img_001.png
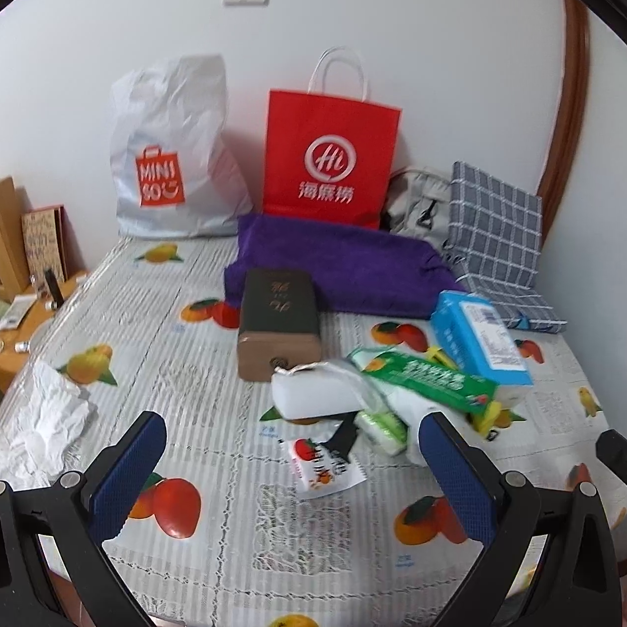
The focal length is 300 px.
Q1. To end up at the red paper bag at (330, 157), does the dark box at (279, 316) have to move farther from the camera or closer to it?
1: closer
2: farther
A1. 2

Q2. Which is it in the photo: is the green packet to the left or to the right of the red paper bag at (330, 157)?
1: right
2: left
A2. 1

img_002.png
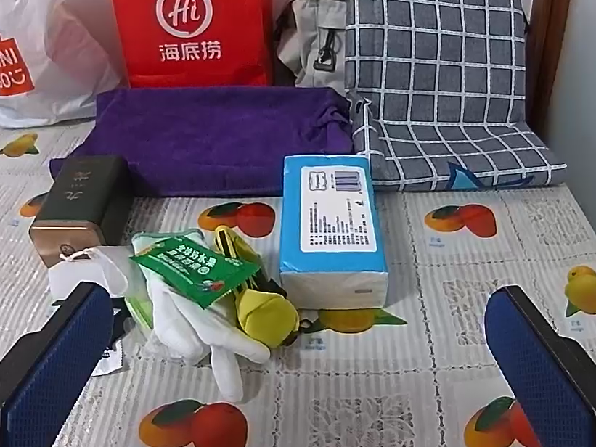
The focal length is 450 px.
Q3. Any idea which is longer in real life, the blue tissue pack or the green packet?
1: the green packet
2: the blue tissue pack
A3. 2

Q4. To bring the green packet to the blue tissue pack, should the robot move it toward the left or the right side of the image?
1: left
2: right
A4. 2

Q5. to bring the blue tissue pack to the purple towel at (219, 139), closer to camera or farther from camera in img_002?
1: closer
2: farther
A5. 2

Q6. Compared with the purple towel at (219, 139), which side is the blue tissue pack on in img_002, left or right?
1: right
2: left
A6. 1

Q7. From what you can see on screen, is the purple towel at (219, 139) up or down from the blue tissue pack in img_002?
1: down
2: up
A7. 2

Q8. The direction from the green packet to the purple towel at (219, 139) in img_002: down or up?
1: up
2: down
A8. 1

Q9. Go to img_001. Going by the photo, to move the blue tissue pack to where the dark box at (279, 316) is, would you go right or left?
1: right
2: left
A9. 2

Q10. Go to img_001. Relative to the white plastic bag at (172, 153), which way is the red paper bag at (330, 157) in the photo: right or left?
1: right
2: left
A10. 1

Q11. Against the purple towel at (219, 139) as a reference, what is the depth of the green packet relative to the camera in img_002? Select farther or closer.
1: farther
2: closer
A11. 2

